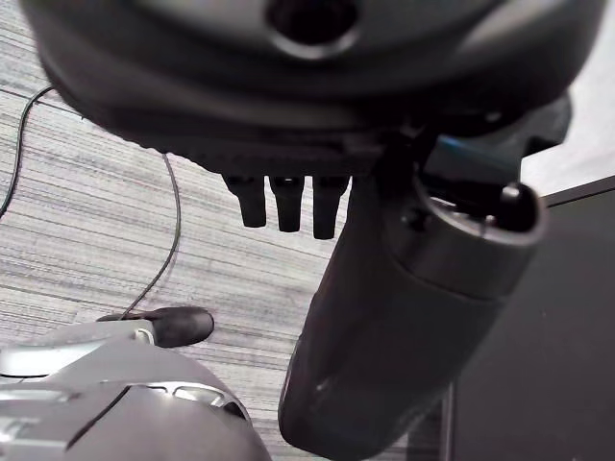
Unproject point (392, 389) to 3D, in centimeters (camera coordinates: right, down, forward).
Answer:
(2.1, 3.6, 7.2)

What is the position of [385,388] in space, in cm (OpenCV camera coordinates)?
(1.9, 3.6, 7.2)

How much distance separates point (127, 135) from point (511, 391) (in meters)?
0.495

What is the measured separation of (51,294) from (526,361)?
72.9 cm

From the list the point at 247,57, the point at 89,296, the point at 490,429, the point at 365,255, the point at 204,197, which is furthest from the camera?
the point at 204,197

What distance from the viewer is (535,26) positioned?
0.131ft

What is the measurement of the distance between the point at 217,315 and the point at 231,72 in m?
0.604

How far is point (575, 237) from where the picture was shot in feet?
1.178

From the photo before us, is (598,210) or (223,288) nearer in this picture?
(598,210)

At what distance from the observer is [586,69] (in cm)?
88.1

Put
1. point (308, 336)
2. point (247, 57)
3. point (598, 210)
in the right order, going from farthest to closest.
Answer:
point (598, 210) > point (308, 336) > point (247, 57)

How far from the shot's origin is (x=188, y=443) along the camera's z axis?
0.075 meters

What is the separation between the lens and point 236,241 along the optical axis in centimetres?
63.0

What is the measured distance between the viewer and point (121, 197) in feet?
1.843

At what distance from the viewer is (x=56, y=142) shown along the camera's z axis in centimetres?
53.7

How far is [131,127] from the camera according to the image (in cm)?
6.2

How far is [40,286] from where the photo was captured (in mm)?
491

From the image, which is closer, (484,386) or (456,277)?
(456,277)

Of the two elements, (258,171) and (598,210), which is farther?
(598,210)

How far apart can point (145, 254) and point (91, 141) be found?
24.0 centimetres

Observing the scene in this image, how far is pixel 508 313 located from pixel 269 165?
46.5 cm

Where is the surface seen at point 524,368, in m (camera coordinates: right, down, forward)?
(0.278, 0.164, 0.378)

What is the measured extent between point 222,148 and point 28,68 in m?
0.767
